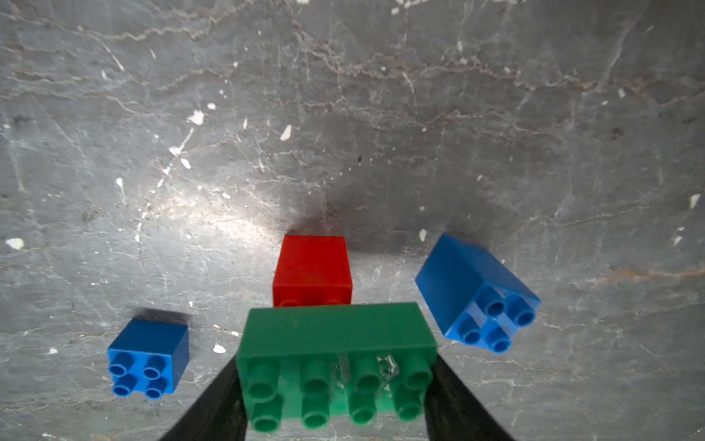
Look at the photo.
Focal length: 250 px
If the photo is rotated 180 degrees, on which side of the green brick at <326, 362> does the small blue studded plastic brick at <481, 302> appear, left or right?
Answer:
Left.
A tray lid slides in from the camera's right side. Which is hidden first: the small blue studded plastic brick at <481, 302> or the green brick at <326, 362>?
Answer:
The small blue studded plastic brick.
